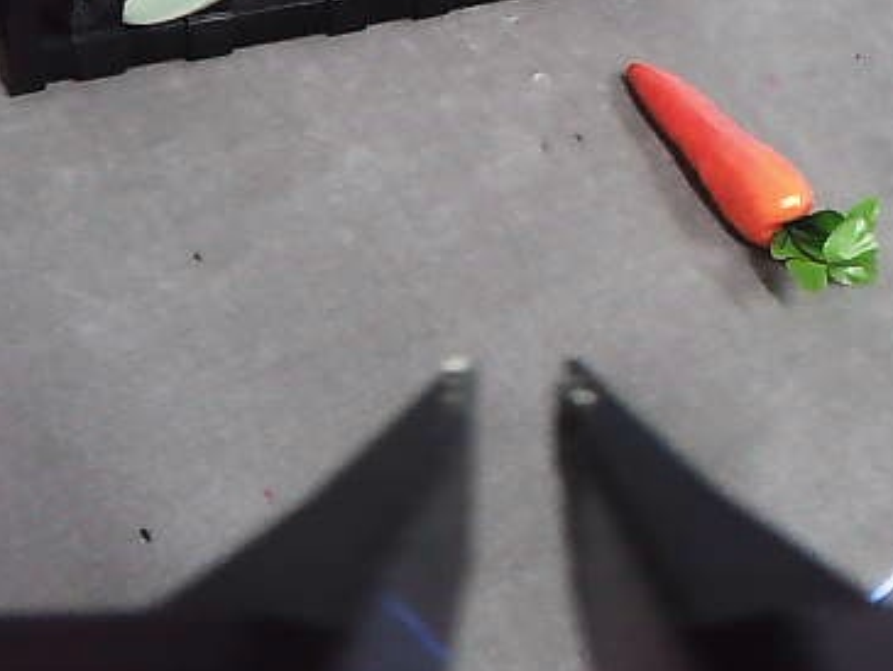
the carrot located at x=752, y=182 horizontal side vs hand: right
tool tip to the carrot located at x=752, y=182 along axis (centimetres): 41
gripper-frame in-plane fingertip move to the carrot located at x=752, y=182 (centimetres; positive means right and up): 12, -13
